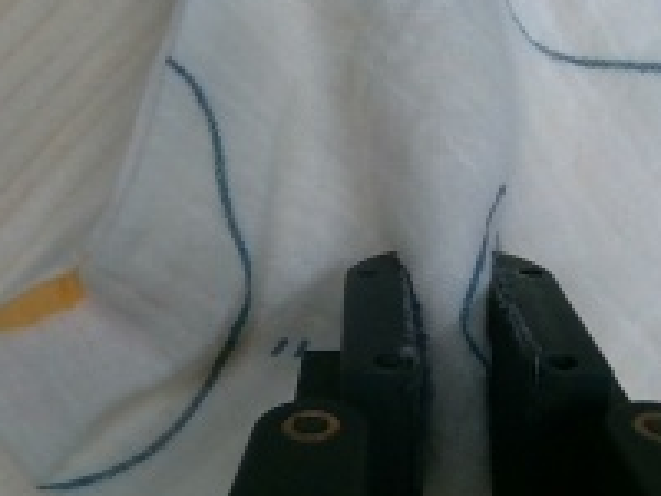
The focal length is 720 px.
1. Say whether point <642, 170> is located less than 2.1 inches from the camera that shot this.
No
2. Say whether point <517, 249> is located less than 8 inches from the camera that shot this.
Yes
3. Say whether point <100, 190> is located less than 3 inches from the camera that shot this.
No
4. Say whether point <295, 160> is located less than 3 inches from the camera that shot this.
No
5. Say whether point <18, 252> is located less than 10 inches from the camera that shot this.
Yes
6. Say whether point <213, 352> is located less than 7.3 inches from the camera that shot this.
Yes
